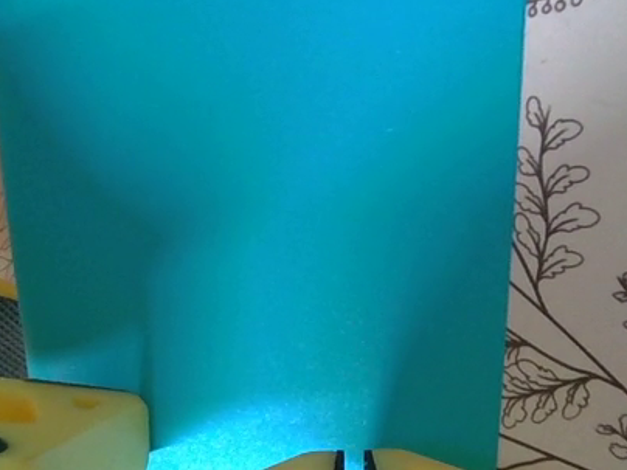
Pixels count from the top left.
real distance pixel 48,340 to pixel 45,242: 0.8 inches
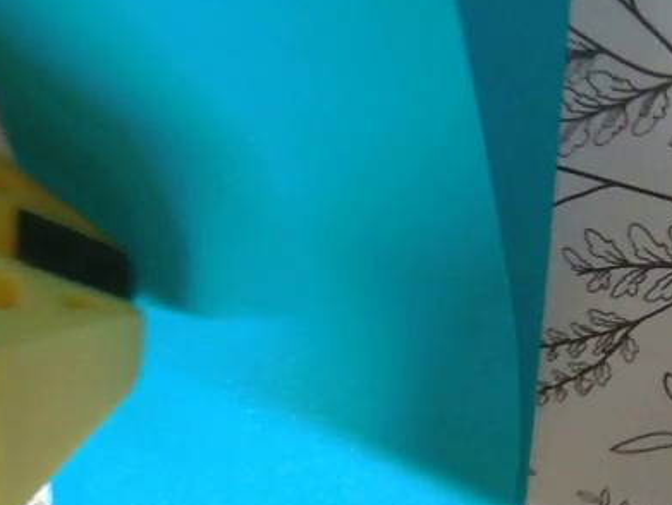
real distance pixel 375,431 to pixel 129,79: 2.8 inches
